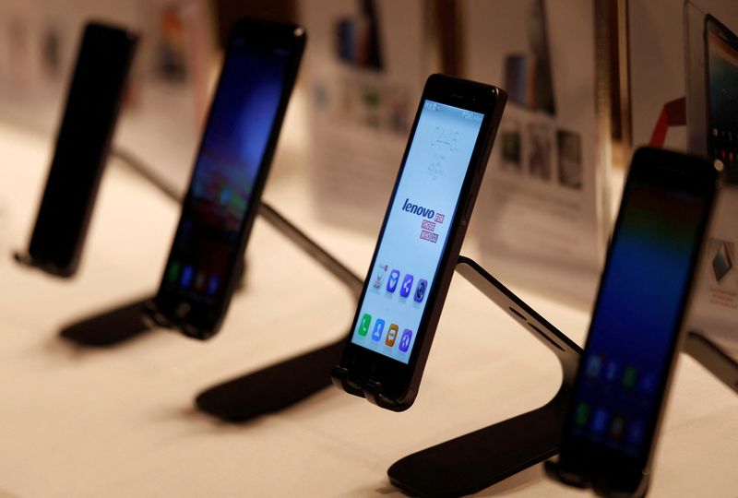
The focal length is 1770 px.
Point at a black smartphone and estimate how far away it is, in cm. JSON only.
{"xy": [419, 241], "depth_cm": 71.3}
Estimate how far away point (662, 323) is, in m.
0.635
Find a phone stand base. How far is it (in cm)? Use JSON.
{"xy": [272, 385], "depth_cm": 81.4}
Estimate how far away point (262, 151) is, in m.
0.788
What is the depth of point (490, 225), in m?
0.909
